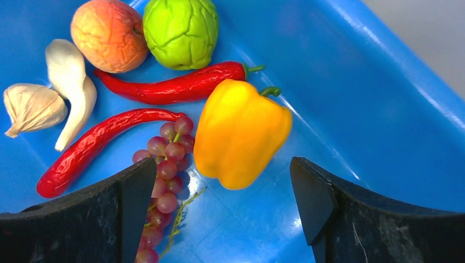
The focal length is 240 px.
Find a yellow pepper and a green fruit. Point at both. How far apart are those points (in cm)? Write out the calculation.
Yellow pepper: at (244, 127), depth ≈ 17.6 cm
Green fruit: at (180, 21), depth ≈ 18.7 cm
Offset across the image ≈ 9.8 cm
Depth offset = 18.7 − 17.6 = 1.1 cm
Distance = √(offset across the image² + depth offset²) = √(9.8² + 1.1²) = 9.9 cm
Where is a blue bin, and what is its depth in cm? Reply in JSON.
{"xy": [378, 129], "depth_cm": 15.9}
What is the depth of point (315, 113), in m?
0.222
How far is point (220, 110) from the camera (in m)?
0.178
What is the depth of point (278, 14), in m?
0.156
